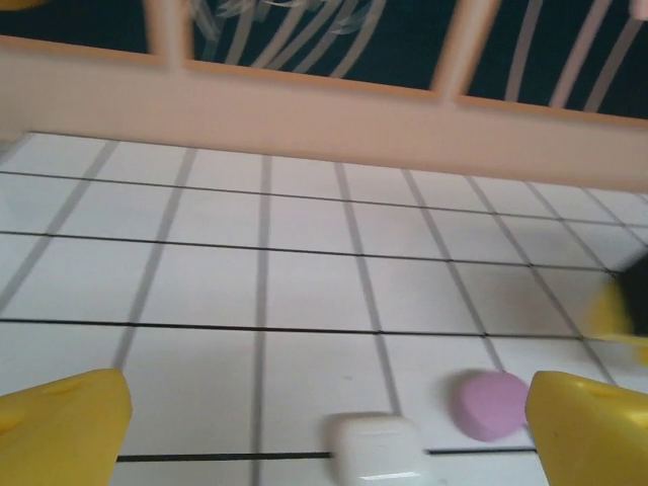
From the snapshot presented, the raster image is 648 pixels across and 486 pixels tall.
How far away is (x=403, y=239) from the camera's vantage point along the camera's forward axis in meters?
0.451

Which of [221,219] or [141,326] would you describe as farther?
[221,219]

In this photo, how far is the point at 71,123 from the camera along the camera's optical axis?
19.94 inches

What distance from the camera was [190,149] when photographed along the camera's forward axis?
1.747 feet

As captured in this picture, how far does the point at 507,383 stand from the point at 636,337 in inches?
4.07

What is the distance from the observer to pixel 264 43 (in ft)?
1.542

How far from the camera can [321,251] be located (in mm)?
414

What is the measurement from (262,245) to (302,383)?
0.157m

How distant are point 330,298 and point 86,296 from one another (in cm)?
20.5

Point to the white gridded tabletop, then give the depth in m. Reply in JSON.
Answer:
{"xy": [304, 273], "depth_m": 0.384}

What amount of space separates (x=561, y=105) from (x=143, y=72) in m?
0.557

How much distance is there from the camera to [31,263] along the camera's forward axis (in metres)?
0.342

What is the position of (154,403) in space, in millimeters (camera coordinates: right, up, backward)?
(-112, -106, -266)

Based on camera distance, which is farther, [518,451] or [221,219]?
[221,219]

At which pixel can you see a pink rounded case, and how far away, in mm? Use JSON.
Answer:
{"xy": [491, 404], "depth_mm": 286}

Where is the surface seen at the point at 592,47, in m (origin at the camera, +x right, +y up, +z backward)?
(0.348, 0.255, -0.510)

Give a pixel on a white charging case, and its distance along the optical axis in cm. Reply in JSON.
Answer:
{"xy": [377, 448], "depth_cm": 25.2}

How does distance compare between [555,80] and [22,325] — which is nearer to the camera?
[22,325]

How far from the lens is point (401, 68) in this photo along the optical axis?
50.3 cm

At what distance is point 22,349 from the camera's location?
28.1cm
